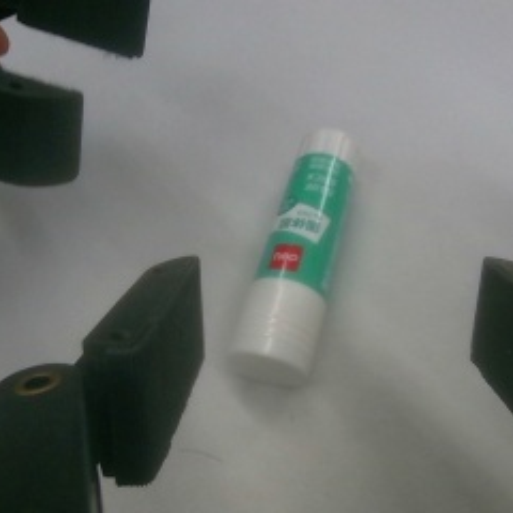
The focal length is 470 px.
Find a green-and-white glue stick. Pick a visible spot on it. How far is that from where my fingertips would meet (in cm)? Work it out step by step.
Where the fingertips would meet: at (332, 283), depth ≈ 11.2 cm
Green-and-white glue stick: at (276, 334), depth ≈ 13.4 cm
Forward = object depth - fingertip depth = 13.4 - 11.2 = 2.2 cm
Right of the fingertips ≈ -1.4 cm
Down from the fingertips ≈ 1.6 cm
Distance = √(forward² + right² + down²) = √(2.2² + (-1.4)² + 1.6²) = 3.1 cm
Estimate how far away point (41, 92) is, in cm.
9.0
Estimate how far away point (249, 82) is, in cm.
24.6
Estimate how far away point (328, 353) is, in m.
0.155
